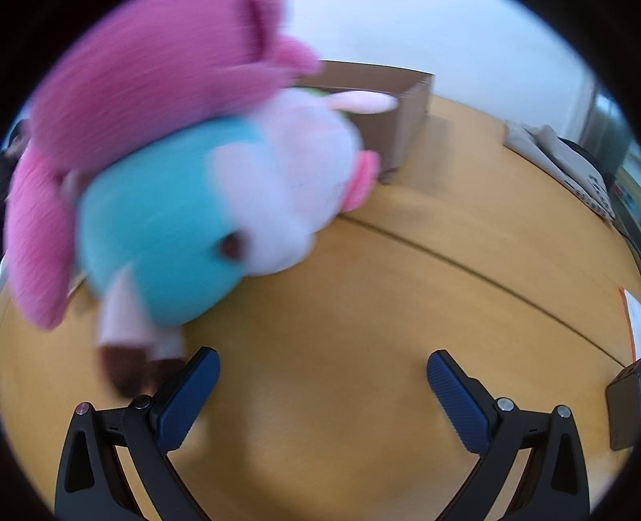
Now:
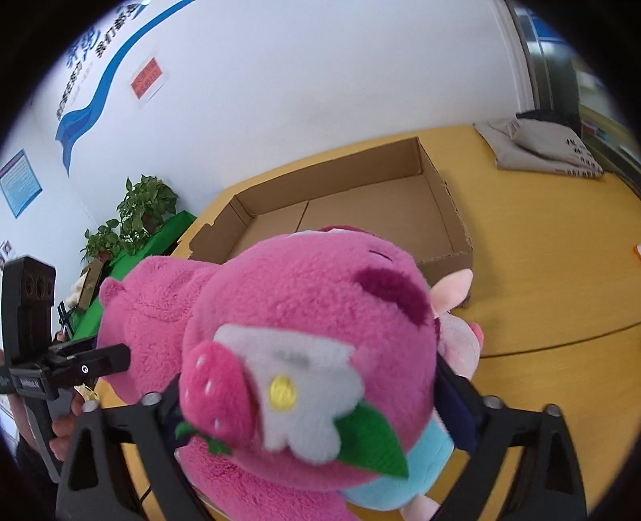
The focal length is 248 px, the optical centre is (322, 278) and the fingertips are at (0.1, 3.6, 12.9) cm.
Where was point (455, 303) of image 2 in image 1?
[352, 108]
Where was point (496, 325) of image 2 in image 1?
[415, 216]
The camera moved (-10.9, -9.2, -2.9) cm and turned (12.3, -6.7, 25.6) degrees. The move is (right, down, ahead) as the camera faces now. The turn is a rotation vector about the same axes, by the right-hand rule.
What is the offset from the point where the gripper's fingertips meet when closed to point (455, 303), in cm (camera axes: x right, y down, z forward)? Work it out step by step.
In image 1: (352, 108)
Lens distortion: too large to triangulate
Depth by eye ≈ 16.2 cm
Right of the camera ≈ 9.8 cm
Down from the camera ≈ 1.9 cm
Offset = (right, down, depth) - fingertips = (9.8, 1.9, 16.2) - (0.1, 3.6, 12.9) = (9.7, -1.7, 3.3) cm
Between the fingers? no
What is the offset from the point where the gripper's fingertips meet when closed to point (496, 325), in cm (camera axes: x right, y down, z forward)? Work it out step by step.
In image 1: (415, 216)
Lens distortion: too large to triangulate
Depth by eye ≈ 20.8 cm
Right of the camera ≈ 18.2 cm
Down from the camera ≈ 4.9 cm
Offset = (right, down, depth) - fingertips = (18.2, 4.9, 20.8) - (0.1, 3.6, 12.9) = (18.1, 1.3, 7.9) cm
Between the fingers? no
